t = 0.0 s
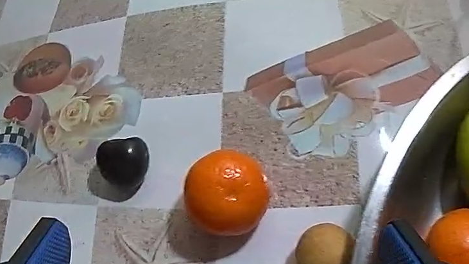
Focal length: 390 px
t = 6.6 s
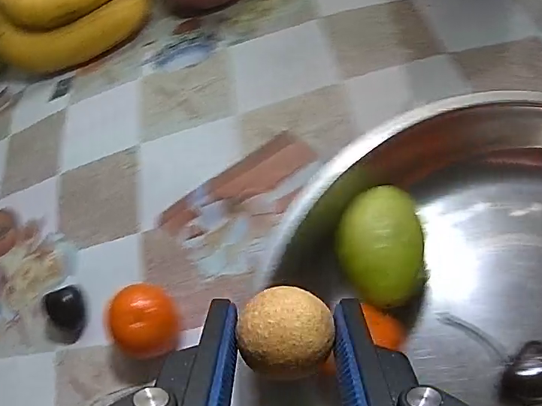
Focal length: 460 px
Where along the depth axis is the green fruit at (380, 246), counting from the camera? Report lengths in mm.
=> about 182 mm
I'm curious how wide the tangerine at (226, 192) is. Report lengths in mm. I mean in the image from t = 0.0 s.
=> about 36 mm
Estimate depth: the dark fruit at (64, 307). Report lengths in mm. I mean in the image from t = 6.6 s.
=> about 229 mm
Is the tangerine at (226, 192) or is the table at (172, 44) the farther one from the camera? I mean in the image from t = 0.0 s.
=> the table
